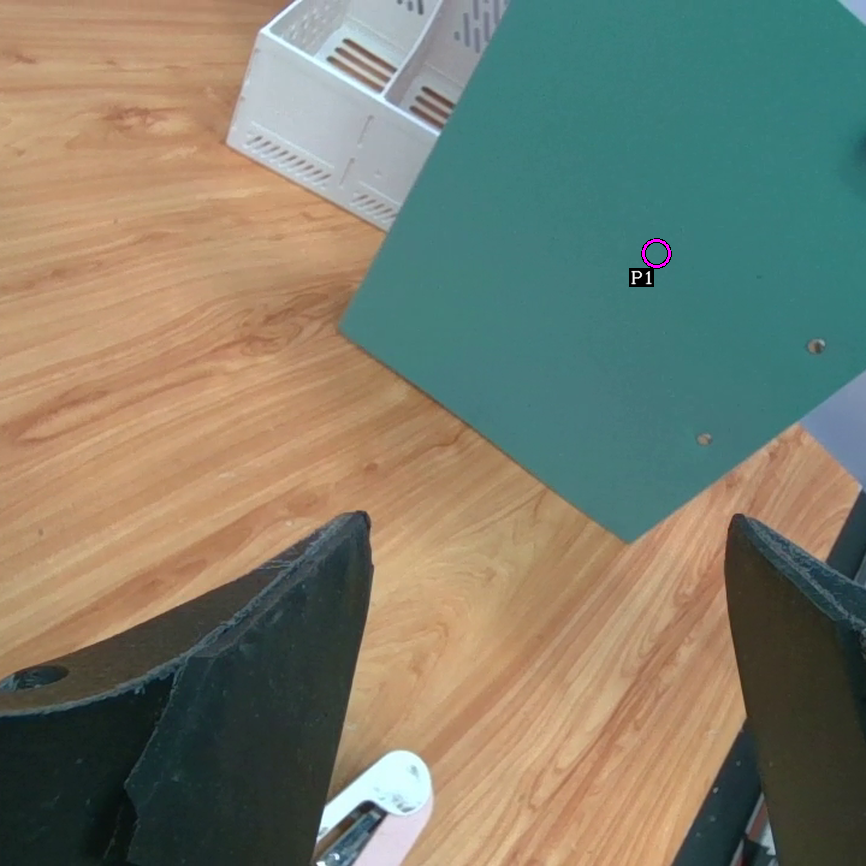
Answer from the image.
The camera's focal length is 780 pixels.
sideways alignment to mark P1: Right: 0.05 m
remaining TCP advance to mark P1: 0.23 m
